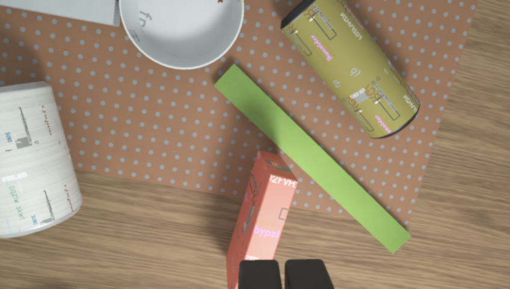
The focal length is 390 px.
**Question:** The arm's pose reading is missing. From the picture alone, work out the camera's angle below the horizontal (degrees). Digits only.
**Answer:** 77

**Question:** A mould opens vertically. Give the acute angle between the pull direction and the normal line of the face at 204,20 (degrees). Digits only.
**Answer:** 0

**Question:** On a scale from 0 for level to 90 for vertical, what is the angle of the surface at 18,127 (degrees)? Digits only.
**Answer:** 37

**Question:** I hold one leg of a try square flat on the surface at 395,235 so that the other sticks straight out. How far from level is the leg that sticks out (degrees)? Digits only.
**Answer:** 90

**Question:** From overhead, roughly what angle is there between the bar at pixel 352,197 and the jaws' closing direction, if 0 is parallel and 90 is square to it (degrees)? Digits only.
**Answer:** 44

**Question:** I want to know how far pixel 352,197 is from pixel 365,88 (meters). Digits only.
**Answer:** 0.12

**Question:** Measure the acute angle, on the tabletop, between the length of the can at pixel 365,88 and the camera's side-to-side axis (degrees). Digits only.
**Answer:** 49

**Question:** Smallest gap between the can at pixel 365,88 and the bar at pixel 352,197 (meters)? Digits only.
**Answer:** 0.04

